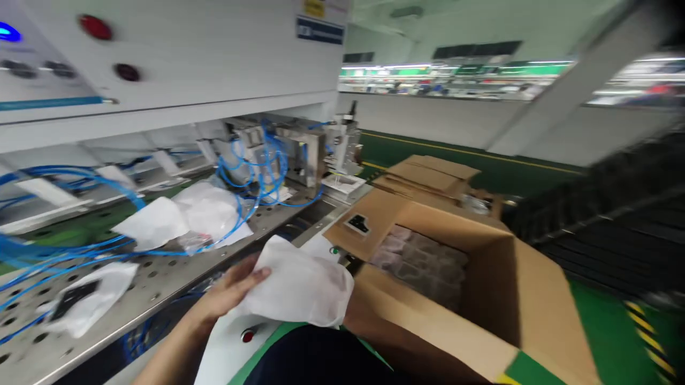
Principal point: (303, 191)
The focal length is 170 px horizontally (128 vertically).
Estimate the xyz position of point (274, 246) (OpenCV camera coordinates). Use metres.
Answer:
(-0.056, 0.138, 0.320)

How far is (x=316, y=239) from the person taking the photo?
0.596 metres

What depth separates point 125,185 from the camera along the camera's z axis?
0.540 metres

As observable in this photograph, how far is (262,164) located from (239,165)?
94 millimetres

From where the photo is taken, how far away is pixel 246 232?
572mm

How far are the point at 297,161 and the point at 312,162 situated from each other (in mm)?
429

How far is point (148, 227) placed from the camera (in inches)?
22.42

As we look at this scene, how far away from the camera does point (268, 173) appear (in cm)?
62.3

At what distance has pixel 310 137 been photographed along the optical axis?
0.492 meters

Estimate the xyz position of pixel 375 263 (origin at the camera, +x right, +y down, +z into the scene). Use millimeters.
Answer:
(312, 419, 734)

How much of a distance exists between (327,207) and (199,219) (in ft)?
1.717

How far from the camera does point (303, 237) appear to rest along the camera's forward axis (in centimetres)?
60.8

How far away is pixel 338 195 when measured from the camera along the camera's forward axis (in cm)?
78.5

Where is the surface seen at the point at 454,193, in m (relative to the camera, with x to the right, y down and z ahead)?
(1.751, 0.026, 1.953)

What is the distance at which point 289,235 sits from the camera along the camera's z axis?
2.729 feet
